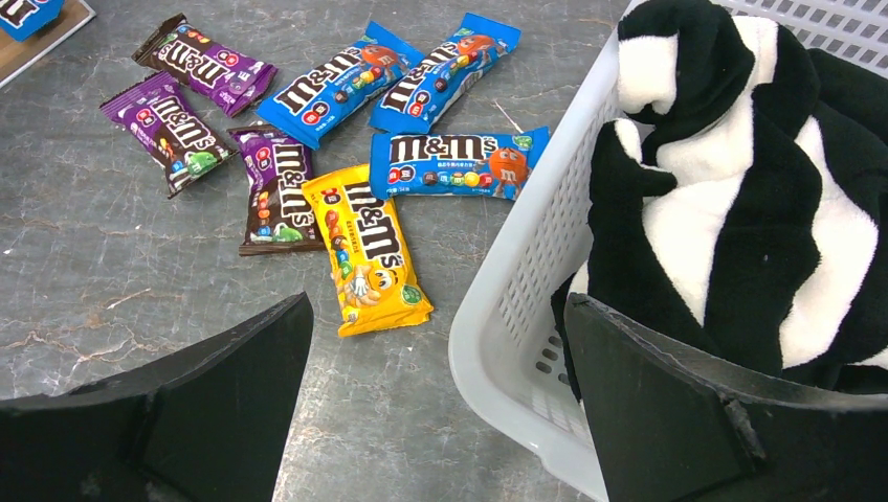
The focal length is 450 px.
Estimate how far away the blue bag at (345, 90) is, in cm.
37.8
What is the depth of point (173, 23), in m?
0.410
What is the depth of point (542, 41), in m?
0.397
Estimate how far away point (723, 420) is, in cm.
6.6
